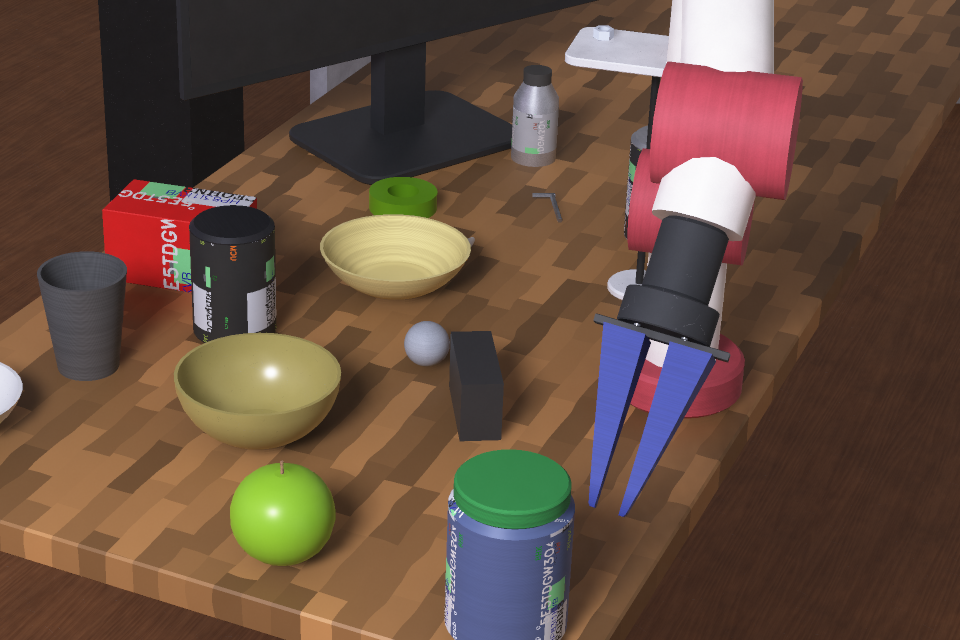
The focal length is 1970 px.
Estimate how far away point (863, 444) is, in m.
3.127
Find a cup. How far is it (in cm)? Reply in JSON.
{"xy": [84, 312], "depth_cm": 164.3}
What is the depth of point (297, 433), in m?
1.570
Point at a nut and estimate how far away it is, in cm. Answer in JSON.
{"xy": [603, 33], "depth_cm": 176.9}
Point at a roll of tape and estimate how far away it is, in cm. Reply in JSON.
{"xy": [403, 197], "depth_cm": 202.2}
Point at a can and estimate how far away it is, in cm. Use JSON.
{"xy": [232, 272], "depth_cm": 169.9}
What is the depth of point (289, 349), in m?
1.657
